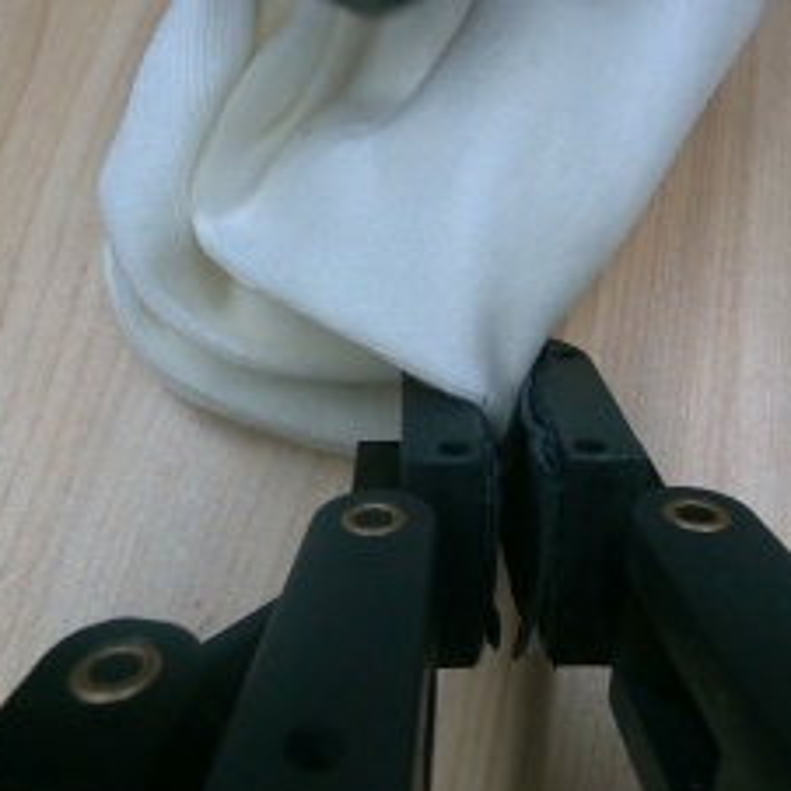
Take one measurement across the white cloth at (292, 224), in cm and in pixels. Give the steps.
True size ≈ 6.2 cm
Edges: (106, 224), (628, 224)
Size in the image = 628 - 106 = 522 px
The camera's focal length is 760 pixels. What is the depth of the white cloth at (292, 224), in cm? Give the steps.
Distance = focal length · true size / size in the image = 760 · 6.2 / 522 = 9.0 cm
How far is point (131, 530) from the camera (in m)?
0.112
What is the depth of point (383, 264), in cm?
8.6
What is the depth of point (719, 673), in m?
0.055
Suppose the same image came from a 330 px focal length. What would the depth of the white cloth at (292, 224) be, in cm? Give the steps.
Distance = focal length · true size / size in the image = 330 · 6.2 / 522 = 3.9 cm
